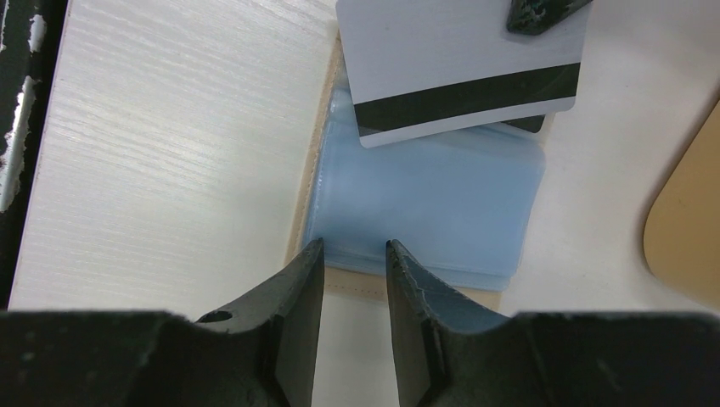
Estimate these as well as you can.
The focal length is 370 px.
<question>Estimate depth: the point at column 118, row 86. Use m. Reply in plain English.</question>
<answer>The point at column 118, row 86 sits about 0.126 m away.</answer>
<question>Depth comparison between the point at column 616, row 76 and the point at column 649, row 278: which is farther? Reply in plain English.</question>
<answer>The point at column 649, row 278 lies farther out.</answer>
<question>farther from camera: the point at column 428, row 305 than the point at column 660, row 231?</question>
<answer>No</answer>
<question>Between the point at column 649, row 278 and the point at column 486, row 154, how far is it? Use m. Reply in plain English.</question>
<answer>The distance is about 0.139 m.</answer>
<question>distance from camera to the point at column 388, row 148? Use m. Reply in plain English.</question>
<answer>Depth: 0.146 m.</answer>
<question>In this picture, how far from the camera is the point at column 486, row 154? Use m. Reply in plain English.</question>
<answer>About 0.154 m from the camera.</answer>
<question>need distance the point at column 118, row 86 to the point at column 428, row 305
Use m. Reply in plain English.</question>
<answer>It's about 0.126 m.</answer>
